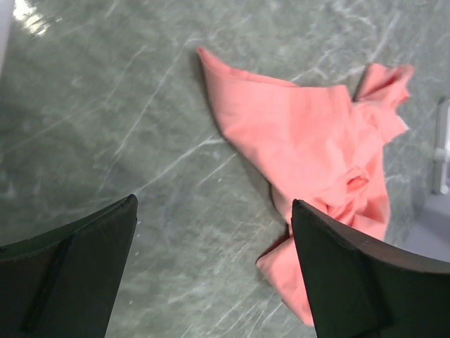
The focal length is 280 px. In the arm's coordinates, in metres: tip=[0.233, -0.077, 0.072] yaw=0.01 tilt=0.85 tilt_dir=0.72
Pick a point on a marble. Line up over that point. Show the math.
Marble: at (105, 115)
Spot straight below the gripper: (155, 169)
Error right in the image ~ -0.029 m
Error up in the image ~ 0.041 m
Image right, in the arm's axes = (cos(yaw), sin(yaw)) = (cos(0.01), sin(0.01)) = (1.000, 0.010)
Image up, in the arm's axes = (-sin(yaw), cos(yaw)) = (-0.010, 1.000)
Move = error right * image right + error up * image up = -0.029 * (1.000, 0.010) + 0.041 * (-0.010, 1.000) = (-0.029, 0.041) m
New position = tip + move = (0.233, -0.077) + (-0.029, 0.041) = (0.204, -0.036) m
Distance to move = sqrt((-0.029)**2 + 0.041**2) = 0.050 m
Already lined up (within 0.02 m)? 0.050 >= 0.02, so no
